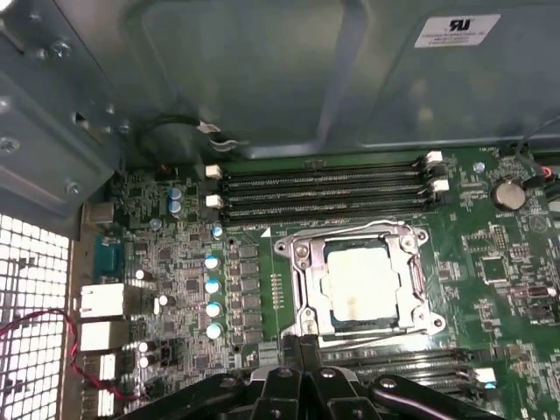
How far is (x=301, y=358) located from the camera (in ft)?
0.427

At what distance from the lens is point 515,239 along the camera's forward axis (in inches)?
9.30

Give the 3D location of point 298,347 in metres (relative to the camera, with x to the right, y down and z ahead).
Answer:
(0.008, 0.053, 0.138)

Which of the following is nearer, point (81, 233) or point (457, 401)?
point (457, 401)

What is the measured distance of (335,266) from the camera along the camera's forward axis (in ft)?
0.721

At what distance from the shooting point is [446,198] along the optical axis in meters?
0.224

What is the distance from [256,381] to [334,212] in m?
0.145

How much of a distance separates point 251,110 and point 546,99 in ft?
0.569

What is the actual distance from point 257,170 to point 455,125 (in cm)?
13.5

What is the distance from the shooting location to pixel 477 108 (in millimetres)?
207

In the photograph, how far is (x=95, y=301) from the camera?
7.42 inches

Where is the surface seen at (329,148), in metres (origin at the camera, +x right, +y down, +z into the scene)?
(0.035, -0.047, 0.243)

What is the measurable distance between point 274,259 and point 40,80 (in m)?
0.154

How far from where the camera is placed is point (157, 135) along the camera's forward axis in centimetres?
20.0

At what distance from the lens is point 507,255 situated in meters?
0.233

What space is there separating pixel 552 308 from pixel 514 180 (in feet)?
0.288

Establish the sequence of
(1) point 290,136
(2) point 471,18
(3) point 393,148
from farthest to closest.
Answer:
(3) point 393,148, (1) point 290,136, (2) point 471,18

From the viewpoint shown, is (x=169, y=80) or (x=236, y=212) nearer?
(x=169, y=80)

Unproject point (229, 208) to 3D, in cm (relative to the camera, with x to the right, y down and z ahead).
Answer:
(-3.3, -0.4, 23.1)

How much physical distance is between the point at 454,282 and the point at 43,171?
9.40 inches

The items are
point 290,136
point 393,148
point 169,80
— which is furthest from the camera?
point 393,148

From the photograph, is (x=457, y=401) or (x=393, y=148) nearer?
(x=457, y=401)

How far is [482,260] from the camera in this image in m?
0.231
